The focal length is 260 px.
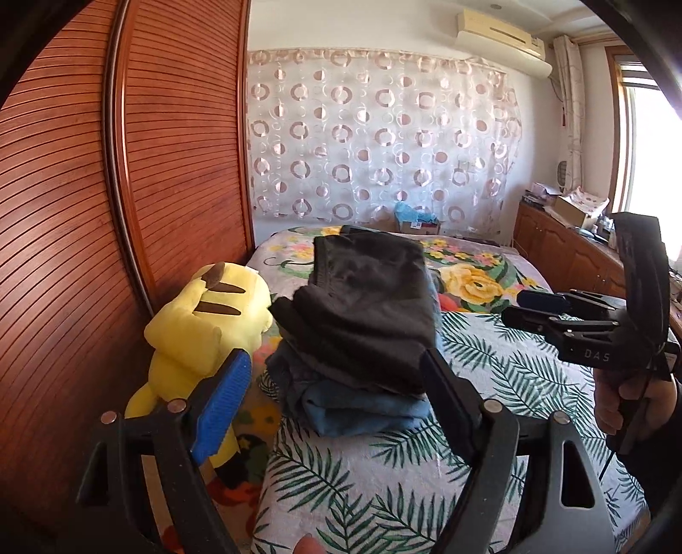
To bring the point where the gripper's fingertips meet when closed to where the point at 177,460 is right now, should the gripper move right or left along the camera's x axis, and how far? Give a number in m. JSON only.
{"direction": "left", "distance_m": 0.041}

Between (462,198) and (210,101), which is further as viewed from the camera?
(462,198)

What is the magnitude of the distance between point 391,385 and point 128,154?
2.119ft

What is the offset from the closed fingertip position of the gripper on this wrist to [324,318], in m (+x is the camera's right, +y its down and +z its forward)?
(-0.007, -0.011, 0.063)

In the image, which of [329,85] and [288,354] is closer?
[288,354]

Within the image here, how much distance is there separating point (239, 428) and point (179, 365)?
0.169 metres

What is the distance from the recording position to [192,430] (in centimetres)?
6.3

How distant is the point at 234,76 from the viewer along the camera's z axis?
761mm

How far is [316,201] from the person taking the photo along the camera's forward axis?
198.1 cm

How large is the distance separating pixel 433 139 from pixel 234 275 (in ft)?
5.902

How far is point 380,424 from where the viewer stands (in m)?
0.211

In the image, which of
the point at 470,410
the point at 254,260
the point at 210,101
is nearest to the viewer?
the point at 470,410

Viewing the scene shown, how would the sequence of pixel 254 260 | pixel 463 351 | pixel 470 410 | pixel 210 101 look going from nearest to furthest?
pixel 470 410 → pixel 463 351 → pixel 210 101 → pixel 254 260

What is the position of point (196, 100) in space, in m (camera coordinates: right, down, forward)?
(-0.430, -0.584, 0.586)

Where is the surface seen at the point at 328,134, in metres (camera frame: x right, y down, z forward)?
(-0.043, -1.120, 1.706)

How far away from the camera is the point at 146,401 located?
40.2 centimetres

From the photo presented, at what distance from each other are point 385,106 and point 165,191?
167.0 centimetres

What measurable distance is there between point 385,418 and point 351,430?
0.032 m

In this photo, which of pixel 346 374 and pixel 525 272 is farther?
pixel 525 272

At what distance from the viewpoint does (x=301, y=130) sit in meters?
1.695

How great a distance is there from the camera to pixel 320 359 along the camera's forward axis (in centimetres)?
20.7

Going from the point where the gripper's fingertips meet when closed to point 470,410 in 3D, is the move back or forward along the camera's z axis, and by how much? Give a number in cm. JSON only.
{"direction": "back", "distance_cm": 6.1}

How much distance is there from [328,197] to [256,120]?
0.849 m

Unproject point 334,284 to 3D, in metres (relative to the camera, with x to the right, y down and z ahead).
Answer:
(0.000, -0.003, 0.274)

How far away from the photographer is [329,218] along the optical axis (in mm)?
2044

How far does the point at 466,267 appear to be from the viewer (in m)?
1.109

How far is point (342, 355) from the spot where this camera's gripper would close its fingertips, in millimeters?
70
